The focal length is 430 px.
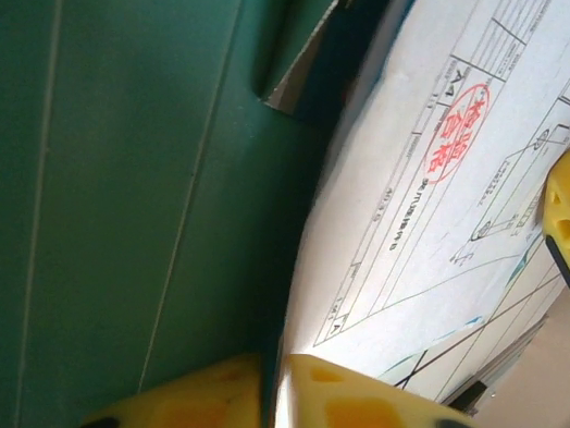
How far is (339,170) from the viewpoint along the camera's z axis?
77 millimetres

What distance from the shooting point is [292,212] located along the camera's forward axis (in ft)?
0.270

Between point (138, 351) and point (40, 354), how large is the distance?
1.7cm

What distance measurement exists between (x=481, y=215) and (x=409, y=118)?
84 millimetres

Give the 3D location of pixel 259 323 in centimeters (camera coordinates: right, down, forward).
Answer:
(-0.6, 2.5, 9.6)

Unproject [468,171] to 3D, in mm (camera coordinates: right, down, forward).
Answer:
(51, -12, 121)

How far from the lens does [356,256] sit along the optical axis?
100 mm

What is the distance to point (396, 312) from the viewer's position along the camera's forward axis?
0.146 meters

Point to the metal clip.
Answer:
(305, 62)

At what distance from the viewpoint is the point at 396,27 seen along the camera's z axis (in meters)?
0.067

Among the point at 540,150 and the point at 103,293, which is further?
the point at 540,150

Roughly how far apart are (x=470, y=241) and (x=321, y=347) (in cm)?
7.9

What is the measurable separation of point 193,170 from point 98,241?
1.6 cm

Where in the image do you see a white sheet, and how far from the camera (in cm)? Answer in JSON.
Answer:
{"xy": [446, 171], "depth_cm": 11.1}

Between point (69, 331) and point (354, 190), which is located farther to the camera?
point (354, 190)

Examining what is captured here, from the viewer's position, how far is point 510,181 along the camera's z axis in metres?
0.154

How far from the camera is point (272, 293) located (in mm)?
94

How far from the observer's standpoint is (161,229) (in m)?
0.063

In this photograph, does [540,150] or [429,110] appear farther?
[540,150]
